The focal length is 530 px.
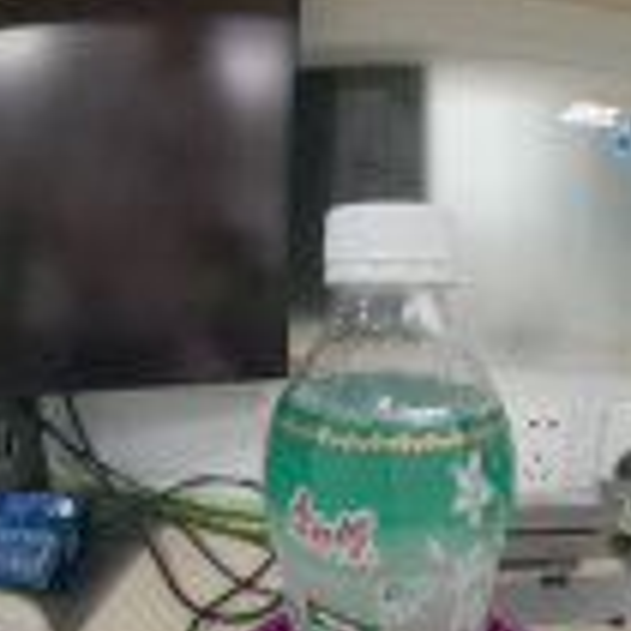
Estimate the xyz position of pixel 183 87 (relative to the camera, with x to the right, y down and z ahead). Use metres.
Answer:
(-0.094, -0.160, 0.333)

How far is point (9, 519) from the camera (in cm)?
36.0

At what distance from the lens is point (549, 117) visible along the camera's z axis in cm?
38.4

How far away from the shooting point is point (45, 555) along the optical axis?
31.7cm

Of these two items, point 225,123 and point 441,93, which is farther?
point 441,93

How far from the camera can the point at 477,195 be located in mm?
407

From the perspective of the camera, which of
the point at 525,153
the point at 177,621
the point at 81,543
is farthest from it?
the point at 525,153

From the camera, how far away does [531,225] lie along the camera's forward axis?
1.311 ft

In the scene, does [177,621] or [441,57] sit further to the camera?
[441,57]

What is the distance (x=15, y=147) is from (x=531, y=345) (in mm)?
435

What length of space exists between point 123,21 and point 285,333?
0.266m

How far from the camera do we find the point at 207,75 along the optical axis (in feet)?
1.094

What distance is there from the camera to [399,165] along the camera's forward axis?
1.367 ft

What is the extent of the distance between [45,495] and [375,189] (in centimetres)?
37.2

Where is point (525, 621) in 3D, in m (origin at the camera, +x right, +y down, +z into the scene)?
(0.118, 0.173, 0.246)

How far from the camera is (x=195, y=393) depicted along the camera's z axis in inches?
17.28

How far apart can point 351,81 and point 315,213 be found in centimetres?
11.9

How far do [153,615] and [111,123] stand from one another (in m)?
0.345

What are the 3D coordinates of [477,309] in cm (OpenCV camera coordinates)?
(13.2, -0.7, 41.8)

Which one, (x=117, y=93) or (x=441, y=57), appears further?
(x=441, y=57)

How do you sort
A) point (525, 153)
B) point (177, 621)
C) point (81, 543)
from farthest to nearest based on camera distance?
point (525, 153), point (81, 543), point (177, 621)

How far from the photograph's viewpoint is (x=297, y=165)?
0.433 m

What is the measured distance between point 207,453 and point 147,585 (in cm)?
13.1
